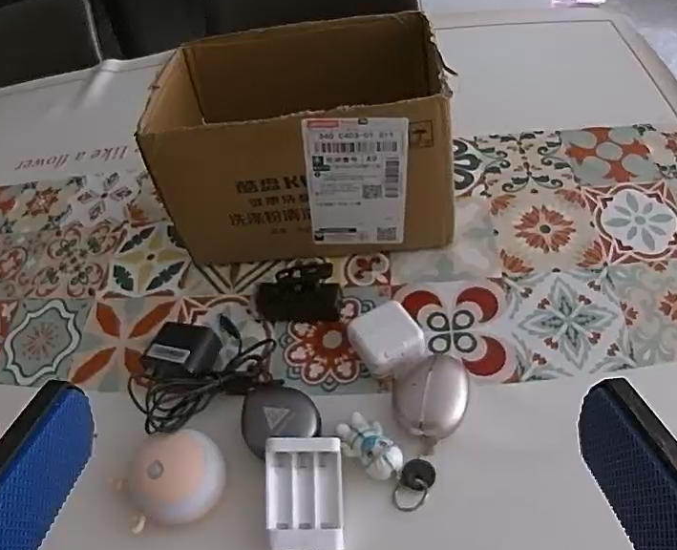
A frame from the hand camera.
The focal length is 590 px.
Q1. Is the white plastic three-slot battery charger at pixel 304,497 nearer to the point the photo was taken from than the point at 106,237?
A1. Yes.

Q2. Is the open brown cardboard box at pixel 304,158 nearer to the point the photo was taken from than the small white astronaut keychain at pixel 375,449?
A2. No.

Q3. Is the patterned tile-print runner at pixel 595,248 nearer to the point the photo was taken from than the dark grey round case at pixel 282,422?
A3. No.

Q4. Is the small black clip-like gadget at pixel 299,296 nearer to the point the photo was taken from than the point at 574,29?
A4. Yes.

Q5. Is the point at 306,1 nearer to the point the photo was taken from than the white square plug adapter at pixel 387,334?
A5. No.

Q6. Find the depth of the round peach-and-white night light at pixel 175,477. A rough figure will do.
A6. 14 inches.

